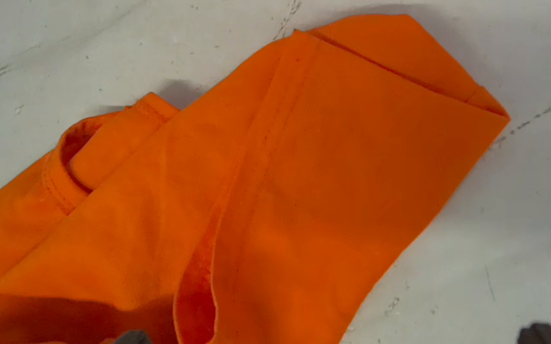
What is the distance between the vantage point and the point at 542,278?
0.644 feet

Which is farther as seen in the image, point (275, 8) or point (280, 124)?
point (275, 8)

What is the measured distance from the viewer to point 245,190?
0.219 m

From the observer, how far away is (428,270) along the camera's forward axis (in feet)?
0.694

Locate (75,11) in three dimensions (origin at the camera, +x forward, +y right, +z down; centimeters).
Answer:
(28.1, -12.4, -9.6)

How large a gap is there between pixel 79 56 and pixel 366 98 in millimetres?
181

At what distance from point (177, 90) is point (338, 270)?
131 millimetres

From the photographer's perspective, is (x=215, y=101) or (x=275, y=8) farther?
(x=275, y=8)

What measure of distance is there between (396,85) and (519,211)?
0.269 ft

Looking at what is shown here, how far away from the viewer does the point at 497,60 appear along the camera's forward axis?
8.20 inches

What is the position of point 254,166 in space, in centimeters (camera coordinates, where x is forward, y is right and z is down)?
(21.7, -0.9, -0.4)

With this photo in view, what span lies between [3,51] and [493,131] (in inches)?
11.63

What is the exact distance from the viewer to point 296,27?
0.241 meters

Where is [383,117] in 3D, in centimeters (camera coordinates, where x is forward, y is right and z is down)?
(20.4, 5.3, -2.5)

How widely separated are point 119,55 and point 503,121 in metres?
0.219

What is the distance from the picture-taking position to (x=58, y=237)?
0.230m

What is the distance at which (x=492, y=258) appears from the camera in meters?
0.203

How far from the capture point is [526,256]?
0.652 ft

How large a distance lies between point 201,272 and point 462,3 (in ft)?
0.610

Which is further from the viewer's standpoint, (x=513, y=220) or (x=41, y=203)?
(x=41, y=203)

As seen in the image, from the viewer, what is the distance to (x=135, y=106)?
0.791 feet
